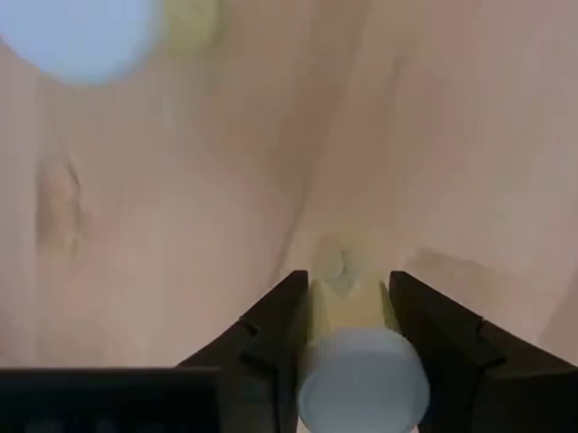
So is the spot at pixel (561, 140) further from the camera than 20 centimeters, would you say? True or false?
False.
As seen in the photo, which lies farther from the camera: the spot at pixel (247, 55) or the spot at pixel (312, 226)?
spot at pixel (312, 226)
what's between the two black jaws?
a yellowish item with a pale round end
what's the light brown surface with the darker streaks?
a wooden surface
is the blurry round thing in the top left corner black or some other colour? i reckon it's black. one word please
white
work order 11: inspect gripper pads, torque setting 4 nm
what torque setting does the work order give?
the work order gives a torque setting of 4 nm.
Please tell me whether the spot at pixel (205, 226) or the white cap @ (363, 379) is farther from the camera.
spot at pixel (205, 226)
